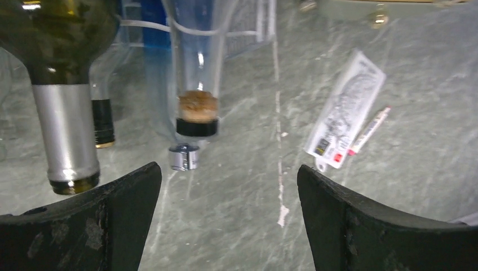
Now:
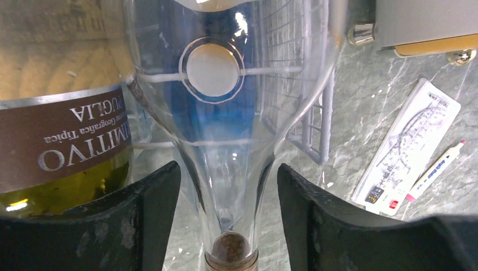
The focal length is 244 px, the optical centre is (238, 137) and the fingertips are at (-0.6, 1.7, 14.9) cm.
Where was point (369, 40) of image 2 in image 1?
[312, 6]
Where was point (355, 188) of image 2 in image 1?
[306, 140]
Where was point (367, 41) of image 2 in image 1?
[310, 7]
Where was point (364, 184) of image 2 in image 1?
[313, 136]
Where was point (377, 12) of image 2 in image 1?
out of view
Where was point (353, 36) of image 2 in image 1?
[300, 3]
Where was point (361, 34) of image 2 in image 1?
[306, 1]
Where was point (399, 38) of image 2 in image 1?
out of view
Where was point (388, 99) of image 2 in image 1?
[329, 63]
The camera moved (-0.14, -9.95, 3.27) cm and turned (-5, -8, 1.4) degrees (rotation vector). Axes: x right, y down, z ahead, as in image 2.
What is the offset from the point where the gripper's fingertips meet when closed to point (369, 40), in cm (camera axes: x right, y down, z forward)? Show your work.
In image 1: (312, 6)
Lens distortion: small
With the camera's turn undone = (312, 6) rotated by (5, 8, -1.4) degrees = (353, -34)
Disparity in y = -34 - 40 = -74 px
Pixels from centre = -34 - 137 = -171 px
Depth = (focal length * move down - pixels from centre * move ahead) / disparity = (244 * (-9.95) - (-171) * 3.27) / (-74) = (-2427.8 - (-559.17)) / (-74) = -1868.63 / (-74) = 25.3 cm
Right of the camera: about 13.8 cm
Down from the camera: about -10.1 cm
From the fingertips = (right, down, depth) - fingertips = (13.8, -10.1, 25.3) - (-0.6, 1.7, 14.9) = (14.4, -11.8, 10.4) cm
Would the fingertips close on that exact spot? no
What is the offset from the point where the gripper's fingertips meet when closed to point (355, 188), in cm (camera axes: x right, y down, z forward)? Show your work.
In image 1: (306, 140)
Lens distortion: small
With the camera's turn undone = (306, 140) rotated by (5, 8, -1.4) degrees = (345, 116)
Disparity in y = 116 - 188 = -72 px
Pixels from centre = 116 - 137 = -21 px
Depth = (focal length * move down - pixels from centre * move ahead) / disparity = (244 * (-9.95) - (-21) * 3.27) / (-72) = (-2427.8 - (-68.67)) / (-72) = -2359.13 / (-72) = 32.8 cm
Right of the camera: about 16.0 cm
Down from the camera: about 7.0 cm
From the fingertips = (right, down, depth) - fingertips = (16.0, 7.0, 32.8) - (-0.6, 1.7, 14.9) = (16.6, 5.3, 17.9) cm
Would the fingertips close on that exact spot? no
